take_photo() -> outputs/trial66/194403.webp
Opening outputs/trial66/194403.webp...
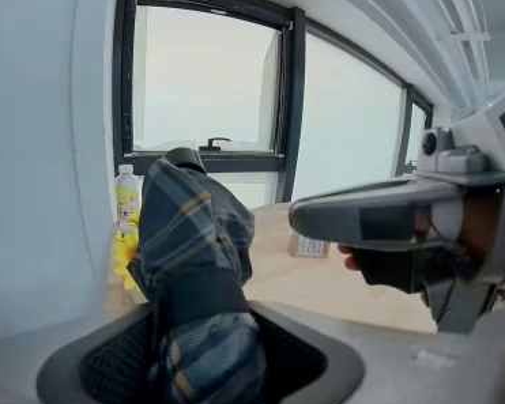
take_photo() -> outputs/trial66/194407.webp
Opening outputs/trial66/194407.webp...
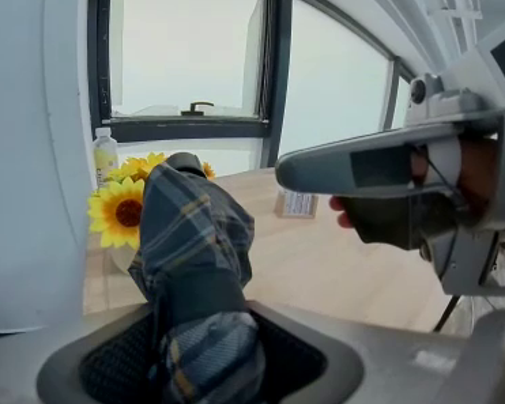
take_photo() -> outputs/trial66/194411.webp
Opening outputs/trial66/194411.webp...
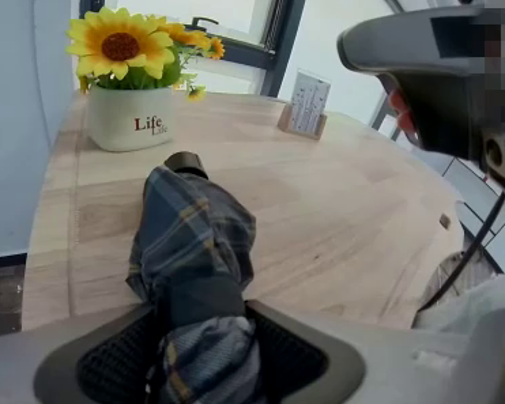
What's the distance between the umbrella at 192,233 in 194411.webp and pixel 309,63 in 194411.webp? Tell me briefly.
I'd say 136.5 cm.
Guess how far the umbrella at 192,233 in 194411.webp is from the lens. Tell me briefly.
Approximately 9.6 cm.
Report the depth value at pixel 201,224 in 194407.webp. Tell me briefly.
I'd say 10.2 cm.
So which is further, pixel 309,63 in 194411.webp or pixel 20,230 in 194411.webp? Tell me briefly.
I think pixel 309,63 in 194411.webp.
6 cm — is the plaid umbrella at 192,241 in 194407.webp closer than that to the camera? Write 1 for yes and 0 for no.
0
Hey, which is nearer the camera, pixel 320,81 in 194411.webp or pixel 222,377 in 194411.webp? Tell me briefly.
Pixel 222,377 in 194411.webp, by the look of it.
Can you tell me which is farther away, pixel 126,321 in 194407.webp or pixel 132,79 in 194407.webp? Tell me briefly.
It's pixel 132,79 in 194407.webp.
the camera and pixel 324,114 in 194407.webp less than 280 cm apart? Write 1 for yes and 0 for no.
1
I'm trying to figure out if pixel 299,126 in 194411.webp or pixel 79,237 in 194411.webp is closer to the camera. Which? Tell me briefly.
Pixel 79,237 in 194411.webp sits closer.
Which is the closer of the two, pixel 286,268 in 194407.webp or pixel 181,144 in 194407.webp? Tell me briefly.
That's pixel 286,268 in 194407.webp.
